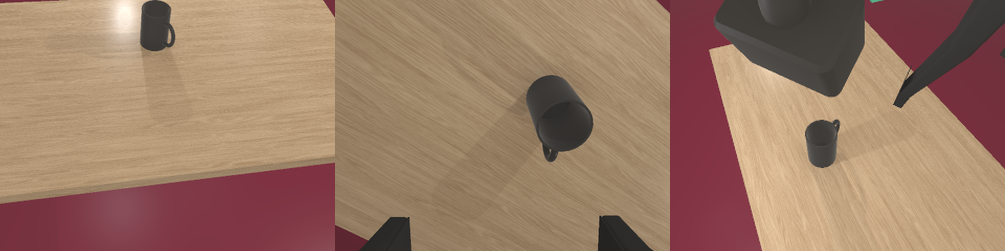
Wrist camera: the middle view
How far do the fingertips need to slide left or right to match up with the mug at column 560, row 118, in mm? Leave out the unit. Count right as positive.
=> 85
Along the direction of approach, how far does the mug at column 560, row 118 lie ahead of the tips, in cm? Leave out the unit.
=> 37.1
